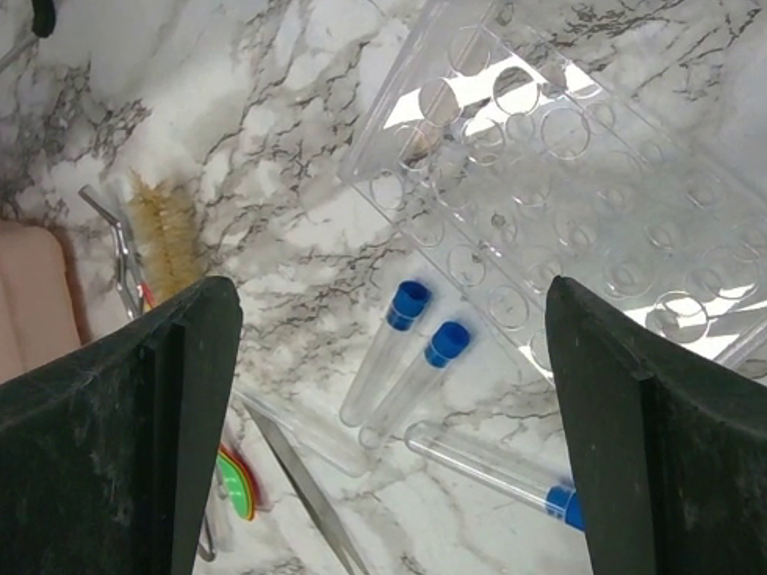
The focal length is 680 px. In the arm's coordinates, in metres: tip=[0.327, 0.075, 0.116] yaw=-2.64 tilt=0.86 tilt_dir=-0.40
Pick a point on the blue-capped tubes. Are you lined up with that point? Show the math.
Blue-capped tubes: pixel (445, 345)
Going straight down, the gripper lands at: (578, 201)
Gap right in the picture ≈ -0.048 m
Gap up in the picture ≈ -0.062 m
Picture right, in the arm's axes = (cos(yaw), sin(yaw)) = (cos(-2.64), sin(-2.64)) = (-0.877, -0.481)
Picture up, in the arm's axes = (-sin(yaw), cos(yaw)) = (0.481, -0.877)
Move = gap right * picture right + gap up * picture up = -0.048 * (-0.877, -0.481) + (-0.062) * (0.481, -0.877) = (0.012, 0.077) m
Target = tip + move = (0.327, 0.075) + (0.012, 0.077) = (0.339, 0.152) m
Length of the move = sqrt(0.012^2 + 0.077^2) = 0.078 m
Lined up (within 0.02 m)? 0.078 >= 0.02, so no
